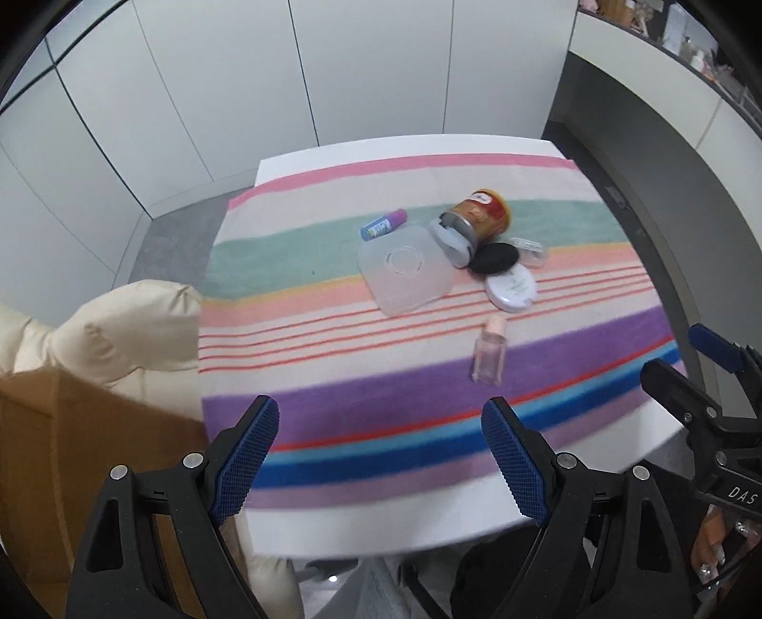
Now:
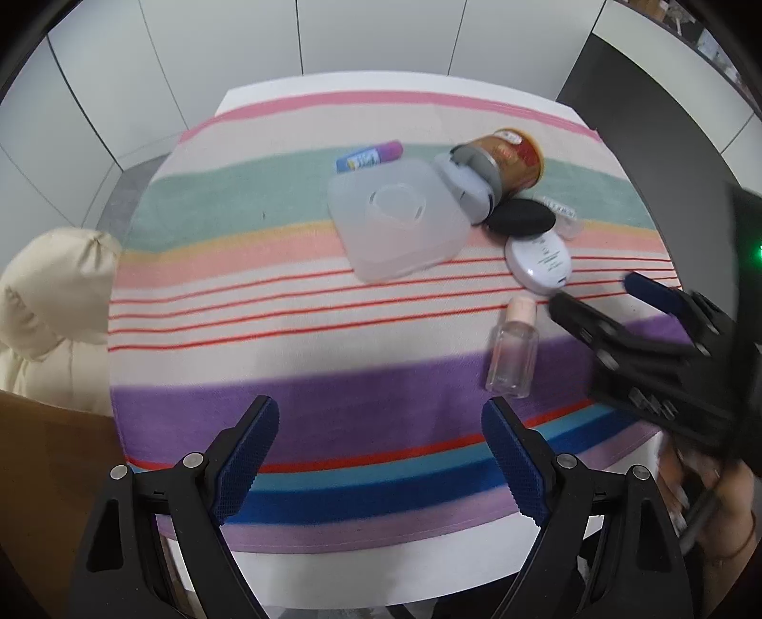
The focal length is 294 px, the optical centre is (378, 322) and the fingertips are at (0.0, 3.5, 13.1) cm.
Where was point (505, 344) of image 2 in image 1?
[485, 350]
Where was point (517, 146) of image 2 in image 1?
[487, 206]
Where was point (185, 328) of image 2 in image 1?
[262, 353]
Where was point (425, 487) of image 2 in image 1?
[435, 449]
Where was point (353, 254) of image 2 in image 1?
[379, 298]
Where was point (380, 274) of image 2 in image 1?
[398, 309]
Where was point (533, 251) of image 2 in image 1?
[504, 282]
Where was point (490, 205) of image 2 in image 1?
[470, 254]
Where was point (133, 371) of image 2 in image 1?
[221, 385]
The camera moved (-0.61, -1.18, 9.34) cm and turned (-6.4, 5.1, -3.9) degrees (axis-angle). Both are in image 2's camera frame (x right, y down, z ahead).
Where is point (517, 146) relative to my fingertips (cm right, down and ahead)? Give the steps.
In image 1: (487, 206)
Lens distortion: too large to triangulate
Depth ≈ 17.1 cm
Right of the camera ≈ 10.3 cm
Down from the camera ≈ -13.0 cm
Offset = (right, down, depth) - fingertips = (10.3, -13.0, 17.1) - (0.0, 3.5, 13.1) = (10.3, -16.5, 4.0) cm
Between the fingers? no
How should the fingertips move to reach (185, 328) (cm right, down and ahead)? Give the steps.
In image 1: (262, 353)
Lens distortion: too large to triangulate
Depth ≈ 16.7 cm
Right of the camera ≈ -13.1 cm
Down from the camera ≈ 0.4 cm
Offset = (right, down, depth) - fingertips = (-13.1, 0.4, 16.7) - (0.0, 3.5, 13.1) = (-13.1, -3.1, 3.6) cm
Between the fingers? no
